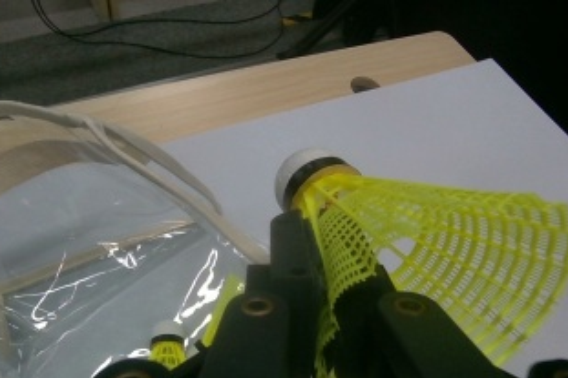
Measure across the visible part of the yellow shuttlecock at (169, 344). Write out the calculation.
Actual size ≈ 2.5 cm
Edges: (150, 344), (183, 344)
Apparent size = 183 - 150 = 33 px
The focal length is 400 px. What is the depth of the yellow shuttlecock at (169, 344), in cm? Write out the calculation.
Distance = focal length · actual size / apparent size = 400 · 2.5 / 33 = 30.3 cm
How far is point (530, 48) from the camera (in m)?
1.01
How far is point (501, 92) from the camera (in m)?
0.61
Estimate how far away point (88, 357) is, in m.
0.31
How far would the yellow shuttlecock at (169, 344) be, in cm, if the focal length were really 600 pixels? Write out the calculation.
Distance = focal length · actual size / apparent size = 600 · 2.5 / 33 = 45.5 cm
